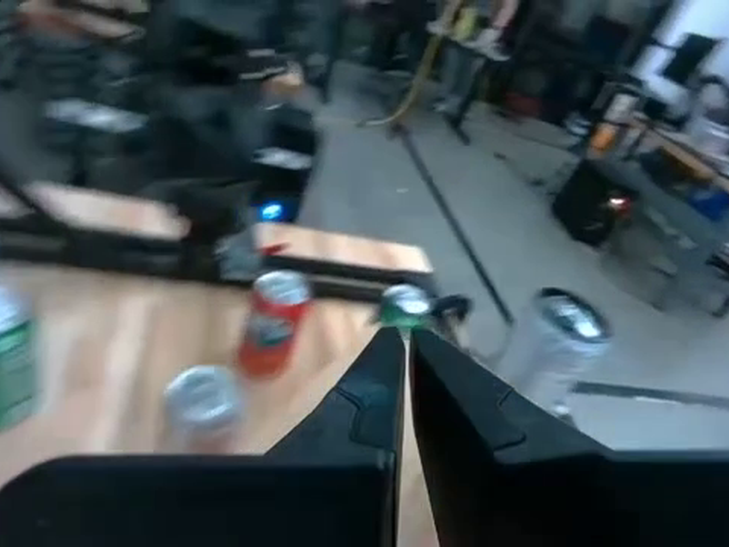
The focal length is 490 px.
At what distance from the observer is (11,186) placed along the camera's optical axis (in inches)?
21.98

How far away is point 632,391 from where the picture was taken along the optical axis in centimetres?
225.6

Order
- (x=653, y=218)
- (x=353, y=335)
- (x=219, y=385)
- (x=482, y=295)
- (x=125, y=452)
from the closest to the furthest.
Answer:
1. (x=219, y=385)
2. (x=125, y=452)
3. (x=353, y=335)
4. (x=482, y=295)
5. (x=653, y=218)

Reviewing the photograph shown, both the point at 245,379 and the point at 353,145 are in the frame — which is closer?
the point at 245,379

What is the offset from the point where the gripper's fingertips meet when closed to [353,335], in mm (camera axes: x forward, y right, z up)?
(593, -27, -69)

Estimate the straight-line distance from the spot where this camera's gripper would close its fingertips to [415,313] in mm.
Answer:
474

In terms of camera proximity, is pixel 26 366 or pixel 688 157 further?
pixel 688 157

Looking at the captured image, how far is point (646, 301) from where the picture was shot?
10.095 feet

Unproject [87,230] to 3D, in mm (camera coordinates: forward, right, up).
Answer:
(656, -368, 58)

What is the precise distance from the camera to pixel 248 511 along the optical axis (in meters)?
0.037

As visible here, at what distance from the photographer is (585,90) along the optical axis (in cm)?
499.6

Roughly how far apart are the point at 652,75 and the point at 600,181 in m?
0.995

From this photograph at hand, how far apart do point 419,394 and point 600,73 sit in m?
5.673

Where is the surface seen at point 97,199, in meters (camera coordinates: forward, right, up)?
(0.761, -0.410, 0.114)

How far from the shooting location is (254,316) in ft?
1.757

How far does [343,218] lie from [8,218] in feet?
7.028

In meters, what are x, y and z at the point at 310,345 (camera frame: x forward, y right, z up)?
(0.659, -0.071, -0.095)

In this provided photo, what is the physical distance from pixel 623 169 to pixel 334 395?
403.5cm

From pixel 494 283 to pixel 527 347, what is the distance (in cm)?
240.3

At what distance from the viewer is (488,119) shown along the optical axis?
542.4 cm

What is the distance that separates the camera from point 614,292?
9.953ft

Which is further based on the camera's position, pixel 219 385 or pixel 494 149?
pixel 494 149

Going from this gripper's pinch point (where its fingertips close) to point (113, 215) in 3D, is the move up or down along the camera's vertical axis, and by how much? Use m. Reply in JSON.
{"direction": "up", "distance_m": 0.105}

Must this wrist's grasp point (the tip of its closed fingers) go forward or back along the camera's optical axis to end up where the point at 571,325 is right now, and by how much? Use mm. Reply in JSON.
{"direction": "forward", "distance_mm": 219}

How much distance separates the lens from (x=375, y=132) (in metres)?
4.063

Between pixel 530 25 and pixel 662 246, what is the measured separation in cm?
267.2

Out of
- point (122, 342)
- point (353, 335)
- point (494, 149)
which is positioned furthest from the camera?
point (494, 149)
